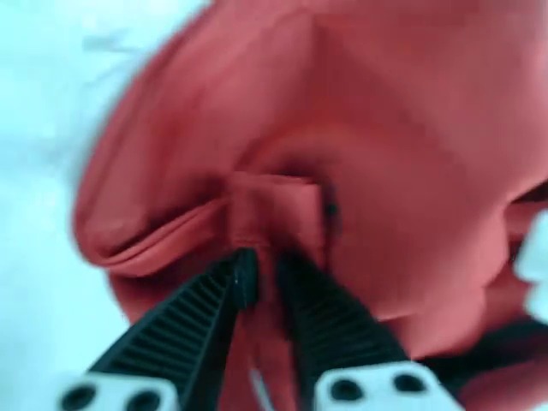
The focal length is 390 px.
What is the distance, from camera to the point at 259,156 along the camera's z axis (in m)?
0.144

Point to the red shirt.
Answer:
[386, 128]

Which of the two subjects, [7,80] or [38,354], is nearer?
[7,80]

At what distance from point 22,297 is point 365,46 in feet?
0.562

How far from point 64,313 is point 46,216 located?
49mm

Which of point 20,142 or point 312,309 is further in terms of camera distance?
point 20,142

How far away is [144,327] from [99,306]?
0.092m

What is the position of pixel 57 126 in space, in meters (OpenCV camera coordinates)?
(-0.071, -0.026, 0.127)

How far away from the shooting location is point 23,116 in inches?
4.88

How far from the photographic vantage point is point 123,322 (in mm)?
176

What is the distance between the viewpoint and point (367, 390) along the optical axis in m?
0.073

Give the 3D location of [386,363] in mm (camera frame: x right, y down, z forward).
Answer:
(23, 33, 81)

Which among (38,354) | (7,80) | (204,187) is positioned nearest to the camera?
(7,80)

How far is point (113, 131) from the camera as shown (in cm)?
13.2

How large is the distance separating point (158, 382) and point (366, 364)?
42 mm

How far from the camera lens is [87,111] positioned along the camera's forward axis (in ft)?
0.438

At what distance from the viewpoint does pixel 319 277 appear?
4.49 inches

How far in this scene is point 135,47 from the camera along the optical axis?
12.5 cm
